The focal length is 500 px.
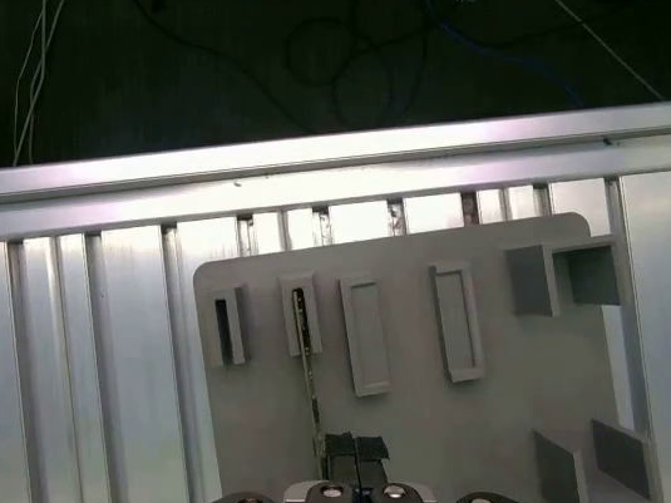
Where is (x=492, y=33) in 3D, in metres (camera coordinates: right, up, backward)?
(0.357, 0.497, -1.150)

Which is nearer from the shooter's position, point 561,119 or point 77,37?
point 561,119

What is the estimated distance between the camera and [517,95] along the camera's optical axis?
1147 millimetres

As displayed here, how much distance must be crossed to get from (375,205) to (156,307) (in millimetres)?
127

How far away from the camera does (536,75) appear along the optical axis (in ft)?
3.783

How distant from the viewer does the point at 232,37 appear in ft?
3.638

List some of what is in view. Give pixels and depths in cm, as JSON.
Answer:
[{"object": "grey holder", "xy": [423, 422], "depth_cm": 25.2}]

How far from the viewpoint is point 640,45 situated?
117.5 cm

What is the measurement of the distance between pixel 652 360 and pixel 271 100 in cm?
97.6

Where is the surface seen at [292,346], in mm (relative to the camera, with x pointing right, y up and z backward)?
(-20, -45, -236)

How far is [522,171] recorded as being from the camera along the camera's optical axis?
271mm

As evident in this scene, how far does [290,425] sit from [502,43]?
3.734 ft

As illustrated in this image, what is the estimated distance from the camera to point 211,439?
0.824 ft

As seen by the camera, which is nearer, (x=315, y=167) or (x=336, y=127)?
(x=315, y=167)

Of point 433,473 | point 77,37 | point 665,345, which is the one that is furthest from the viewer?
point 77,37

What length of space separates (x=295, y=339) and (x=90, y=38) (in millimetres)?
1127

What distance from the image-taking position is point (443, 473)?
0.251 meters

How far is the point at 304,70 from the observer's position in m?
1.116
